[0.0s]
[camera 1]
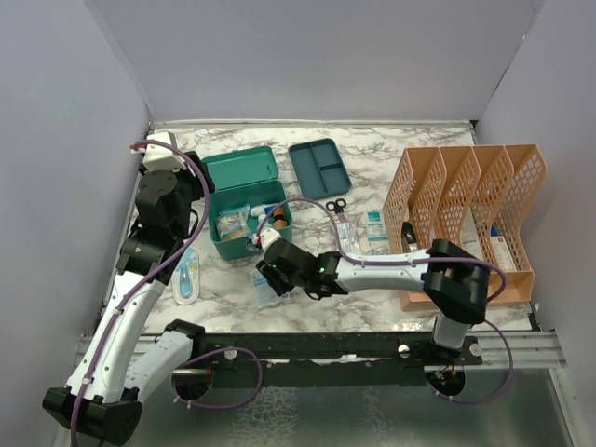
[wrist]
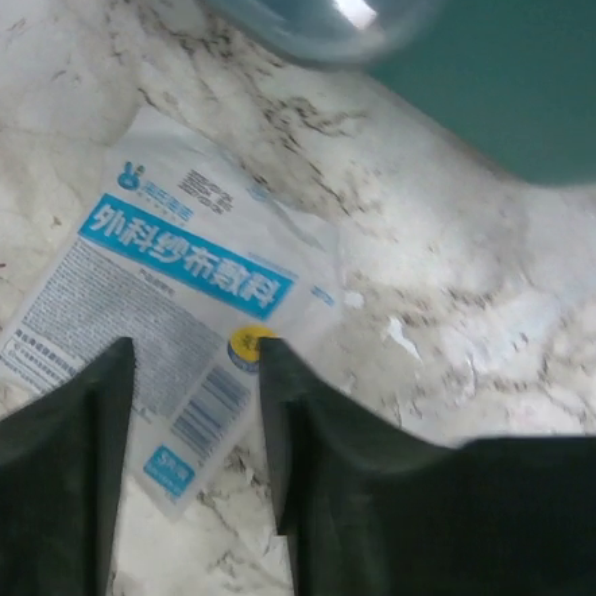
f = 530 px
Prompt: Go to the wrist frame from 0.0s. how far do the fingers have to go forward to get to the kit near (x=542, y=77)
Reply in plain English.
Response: Something like 2.9 cm.

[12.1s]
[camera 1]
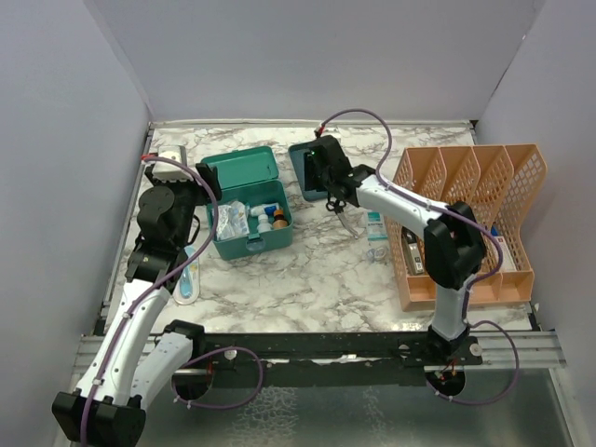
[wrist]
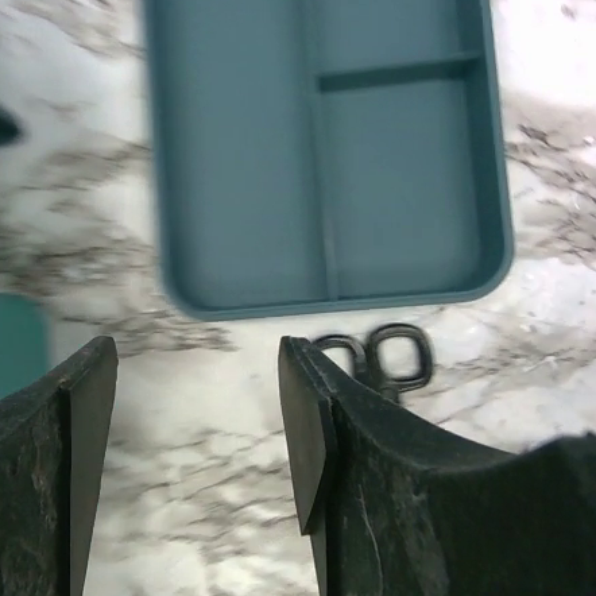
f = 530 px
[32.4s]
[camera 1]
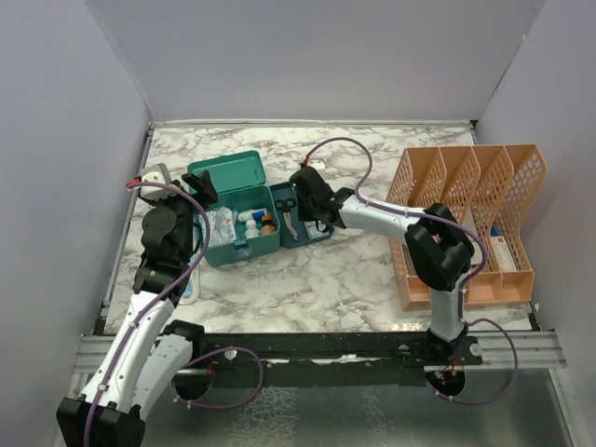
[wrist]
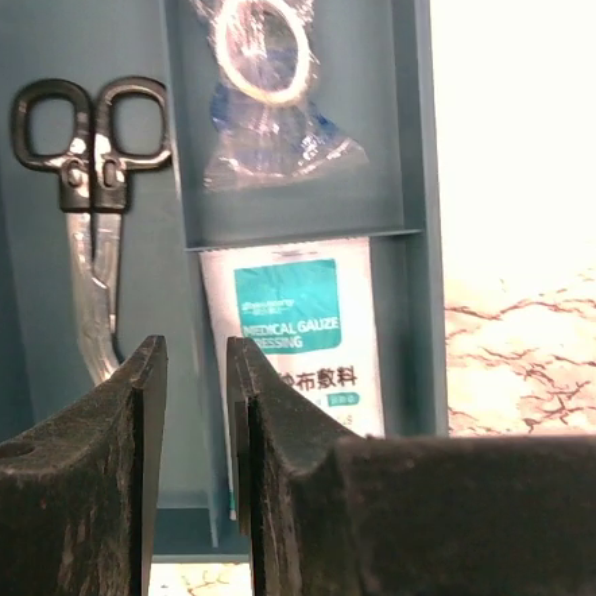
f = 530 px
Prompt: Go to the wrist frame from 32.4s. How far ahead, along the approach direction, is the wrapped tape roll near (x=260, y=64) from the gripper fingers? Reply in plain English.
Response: That'd be 8.5 cm.

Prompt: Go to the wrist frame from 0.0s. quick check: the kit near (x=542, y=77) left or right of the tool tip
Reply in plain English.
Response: Right, no doubt.

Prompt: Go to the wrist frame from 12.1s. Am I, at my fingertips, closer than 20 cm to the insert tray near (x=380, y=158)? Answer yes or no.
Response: Yes.

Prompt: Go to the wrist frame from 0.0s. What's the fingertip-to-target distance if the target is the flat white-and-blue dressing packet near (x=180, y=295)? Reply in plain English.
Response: 4.4 cm.

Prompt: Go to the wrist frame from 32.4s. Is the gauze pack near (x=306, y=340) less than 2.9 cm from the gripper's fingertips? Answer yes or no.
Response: No.

